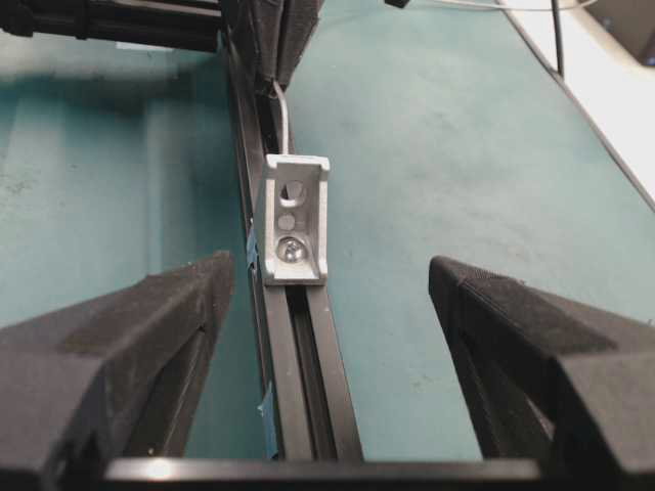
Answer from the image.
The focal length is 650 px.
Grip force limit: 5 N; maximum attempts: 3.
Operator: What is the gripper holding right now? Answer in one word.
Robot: Nothing
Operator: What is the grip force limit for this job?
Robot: 5 N
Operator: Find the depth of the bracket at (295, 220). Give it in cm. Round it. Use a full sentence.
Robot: The photo places the bracket at (295, 220) at a depth of 20 cm.
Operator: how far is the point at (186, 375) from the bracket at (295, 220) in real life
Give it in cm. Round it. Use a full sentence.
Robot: Measured in 3D, the distance from the bracket at (295, 220) to the point at (186, 375) is 8 cm.
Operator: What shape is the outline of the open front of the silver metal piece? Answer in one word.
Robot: Rectangular
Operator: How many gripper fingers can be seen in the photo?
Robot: There are two gripper fingers.
